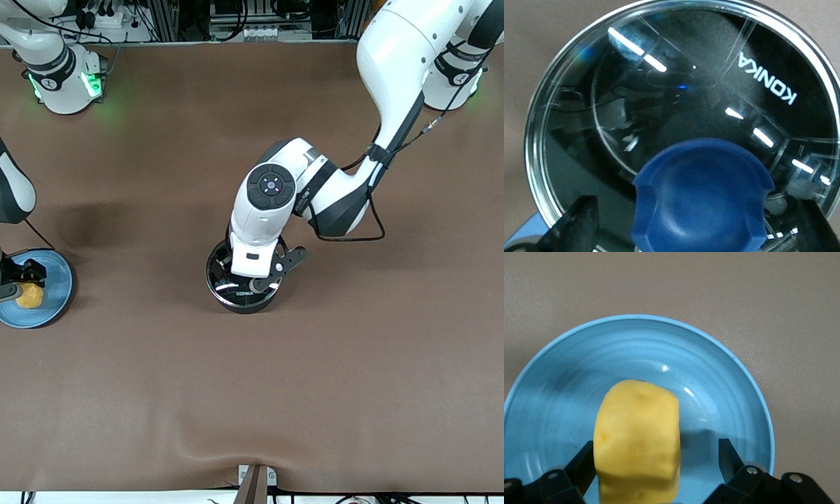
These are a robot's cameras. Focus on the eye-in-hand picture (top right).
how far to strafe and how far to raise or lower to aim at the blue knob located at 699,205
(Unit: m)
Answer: 0.002 right / 0.016 up
